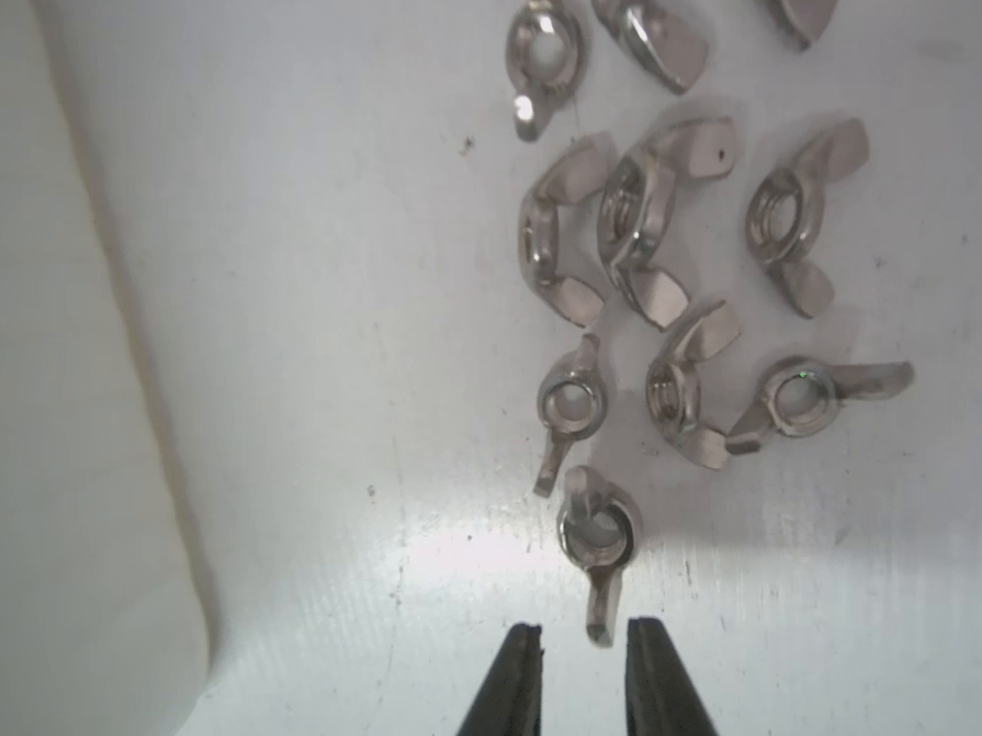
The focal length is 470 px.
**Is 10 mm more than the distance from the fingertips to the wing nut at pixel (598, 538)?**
Nope.

